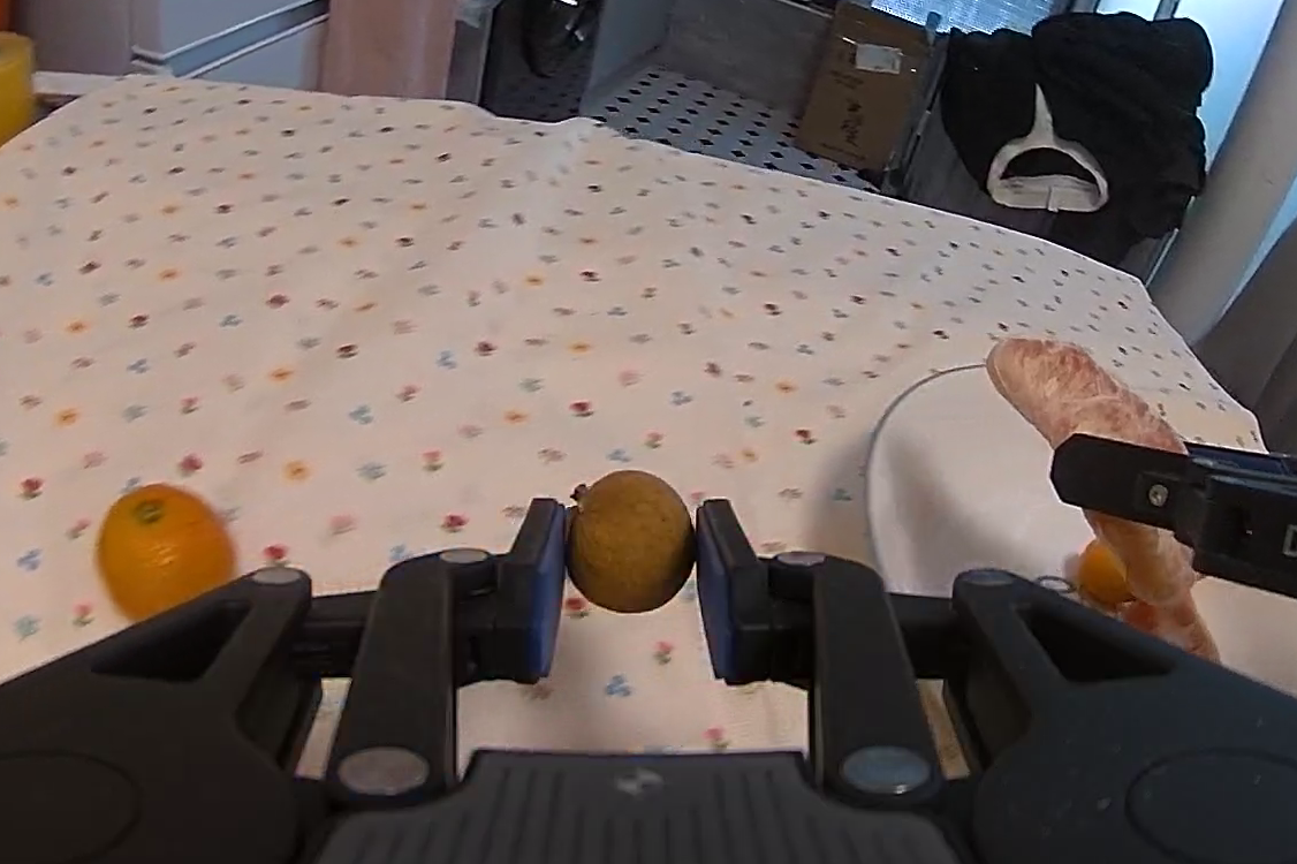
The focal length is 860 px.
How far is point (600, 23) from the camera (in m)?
2.158
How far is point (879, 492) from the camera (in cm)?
25.5
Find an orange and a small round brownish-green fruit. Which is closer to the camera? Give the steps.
Orange: pixel (160, 553), depth ≈ 18.7 cm
Small round brownish-green fruit: pixel (634, 537), depth ≈ 13.9 cm
Comparison: 13.9 < 18.7
Answer: small round brownish-green fruit
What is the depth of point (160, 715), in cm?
6.1
